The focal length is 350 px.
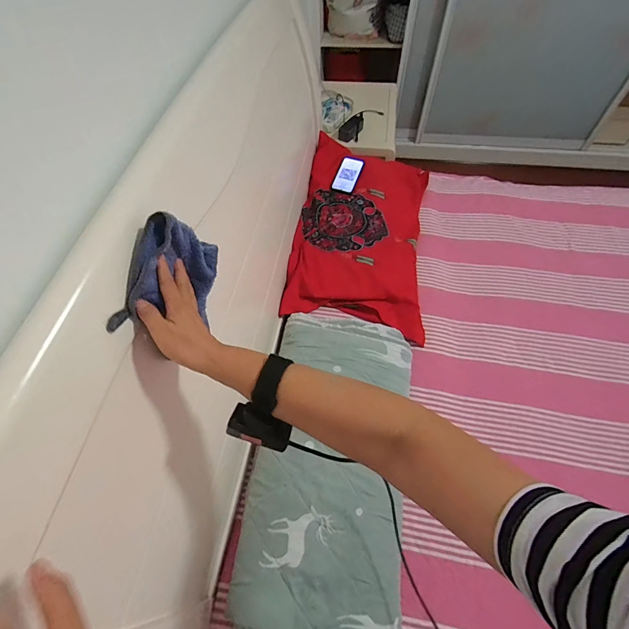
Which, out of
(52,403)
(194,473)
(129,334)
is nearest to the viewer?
(52,403)

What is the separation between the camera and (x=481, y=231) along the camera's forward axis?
1275mm

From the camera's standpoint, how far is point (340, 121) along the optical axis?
1473 mm

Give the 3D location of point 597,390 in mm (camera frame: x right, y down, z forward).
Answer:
(728, 192, 958)

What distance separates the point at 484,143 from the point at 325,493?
101.63 inches

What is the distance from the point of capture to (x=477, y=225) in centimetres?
128.7

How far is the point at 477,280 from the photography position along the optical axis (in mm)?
1190

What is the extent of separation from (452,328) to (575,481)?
1.364 feet

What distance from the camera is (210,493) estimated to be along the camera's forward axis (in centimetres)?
60.7

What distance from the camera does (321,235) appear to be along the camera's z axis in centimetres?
105.2

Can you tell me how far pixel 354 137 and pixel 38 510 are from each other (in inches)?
61.20

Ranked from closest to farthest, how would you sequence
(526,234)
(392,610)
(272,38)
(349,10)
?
(392,610) < (272,38) < (526,234) < (349,10)

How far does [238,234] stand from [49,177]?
0.316 metres

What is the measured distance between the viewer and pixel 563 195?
123.2cm

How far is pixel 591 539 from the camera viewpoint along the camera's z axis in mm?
228

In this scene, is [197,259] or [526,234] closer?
[197,259]

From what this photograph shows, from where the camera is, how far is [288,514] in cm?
66.5

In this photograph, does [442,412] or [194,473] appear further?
[442,412]

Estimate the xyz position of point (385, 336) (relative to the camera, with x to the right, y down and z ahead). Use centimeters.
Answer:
(17.7, 5.3, 90.8)

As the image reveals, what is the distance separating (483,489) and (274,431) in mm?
201

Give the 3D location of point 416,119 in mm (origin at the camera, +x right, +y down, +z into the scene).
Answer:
(624, -1207, 2130)

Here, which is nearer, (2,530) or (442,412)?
(2,530)

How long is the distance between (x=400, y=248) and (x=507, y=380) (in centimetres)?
47.5
